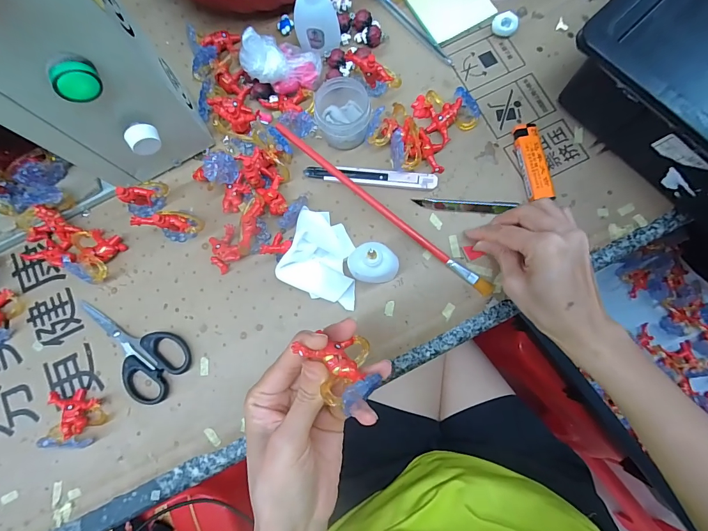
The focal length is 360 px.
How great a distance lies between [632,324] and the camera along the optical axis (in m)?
0.572

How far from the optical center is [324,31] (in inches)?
14.39

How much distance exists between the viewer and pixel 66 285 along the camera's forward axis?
36.5 centimetres

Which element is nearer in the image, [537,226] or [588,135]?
[537,226]

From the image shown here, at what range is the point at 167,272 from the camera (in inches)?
14.25

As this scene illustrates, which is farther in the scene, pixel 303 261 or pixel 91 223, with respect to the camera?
pixel 91 223

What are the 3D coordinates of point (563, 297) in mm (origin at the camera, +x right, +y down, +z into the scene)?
(158, 24, 269)

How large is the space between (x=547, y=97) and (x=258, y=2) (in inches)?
12.88

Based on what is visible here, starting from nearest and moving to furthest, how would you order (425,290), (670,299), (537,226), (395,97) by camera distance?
1. (537,226)
2. (425,290)
3. (395,97)
4. (670,299)

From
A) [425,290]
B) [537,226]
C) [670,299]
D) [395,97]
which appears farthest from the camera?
[670,299]

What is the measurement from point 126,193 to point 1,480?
0.296 meters

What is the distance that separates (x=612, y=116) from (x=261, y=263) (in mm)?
365

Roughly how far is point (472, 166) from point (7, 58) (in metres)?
0.366

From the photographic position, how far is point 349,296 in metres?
0.344

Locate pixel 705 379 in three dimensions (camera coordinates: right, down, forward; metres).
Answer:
(0.539, 0.175, 0.549)

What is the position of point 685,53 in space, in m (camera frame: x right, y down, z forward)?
(0.347, -0.222, 0.375)

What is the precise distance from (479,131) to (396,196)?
11.3 centimetres

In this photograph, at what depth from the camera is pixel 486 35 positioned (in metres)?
0.395

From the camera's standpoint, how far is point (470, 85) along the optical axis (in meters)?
0.385

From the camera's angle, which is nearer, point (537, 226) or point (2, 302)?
point (537, 226)

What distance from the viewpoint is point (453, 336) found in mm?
347

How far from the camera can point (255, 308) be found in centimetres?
35.0

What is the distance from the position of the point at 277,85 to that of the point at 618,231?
37.1cm
